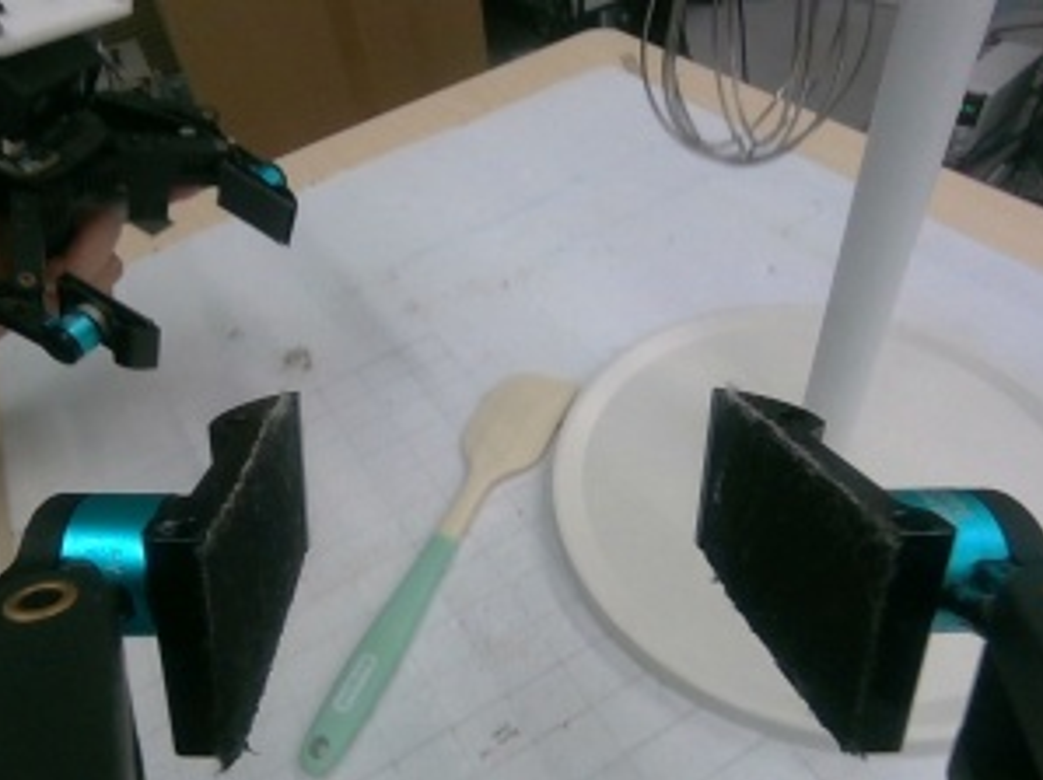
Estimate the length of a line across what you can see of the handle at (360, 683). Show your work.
Physical size: about 10.4 cm
Endpoints: (312, 770), (444, 535)
Size in the image = sqrt((444 - 312)^2 + (770 - 535)^2) = 270 px
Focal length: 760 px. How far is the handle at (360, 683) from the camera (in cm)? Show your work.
Depth = focal length * physical size / size in the image = 760 * 10.4 / 270 = 29.3 cm
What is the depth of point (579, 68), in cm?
64.2
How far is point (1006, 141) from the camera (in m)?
1.376
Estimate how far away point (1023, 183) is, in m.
1.354
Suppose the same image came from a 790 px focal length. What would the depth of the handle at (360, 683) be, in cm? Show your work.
Depth = focal length * physical size / size in the image = 790 * 10.4 / 270 = 30.4 cm
